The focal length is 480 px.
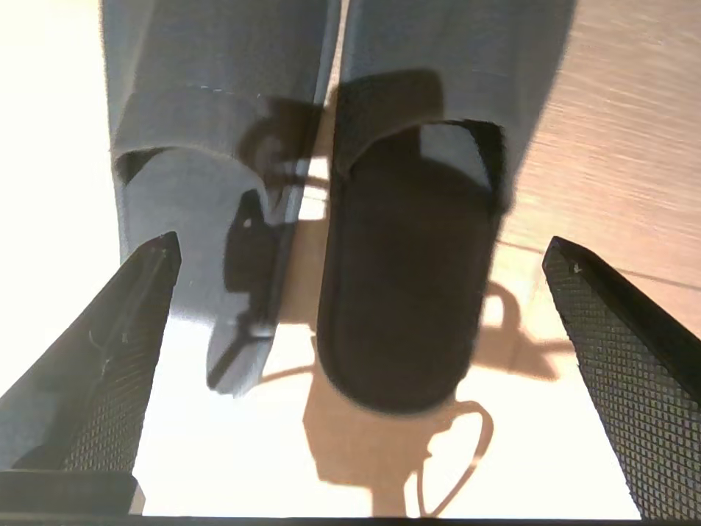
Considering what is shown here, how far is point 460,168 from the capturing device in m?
0.24

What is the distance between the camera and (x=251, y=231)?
0.781 ft

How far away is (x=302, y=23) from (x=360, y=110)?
0.160 feet

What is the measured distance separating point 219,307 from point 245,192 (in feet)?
0.20

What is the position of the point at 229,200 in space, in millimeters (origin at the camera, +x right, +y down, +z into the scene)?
(-60, -31, 234)

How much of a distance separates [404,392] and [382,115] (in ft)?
0.44

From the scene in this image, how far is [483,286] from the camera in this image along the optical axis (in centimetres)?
25.7

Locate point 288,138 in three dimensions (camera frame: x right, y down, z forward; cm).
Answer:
(-3.1, -6.1, 23.3)

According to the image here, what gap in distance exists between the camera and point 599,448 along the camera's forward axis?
29.2cm

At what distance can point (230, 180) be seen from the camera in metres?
0.23

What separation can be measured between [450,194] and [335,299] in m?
0.08

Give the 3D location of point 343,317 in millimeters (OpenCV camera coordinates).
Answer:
(-4, 28, 242)

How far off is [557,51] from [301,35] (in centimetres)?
13.6

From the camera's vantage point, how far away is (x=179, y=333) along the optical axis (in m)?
0.25

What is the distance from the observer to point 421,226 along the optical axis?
242 millimetres

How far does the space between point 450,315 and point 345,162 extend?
3.70 inches

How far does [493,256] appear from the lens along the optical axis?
0.26 m

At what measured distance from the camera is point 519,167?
0.859 feet
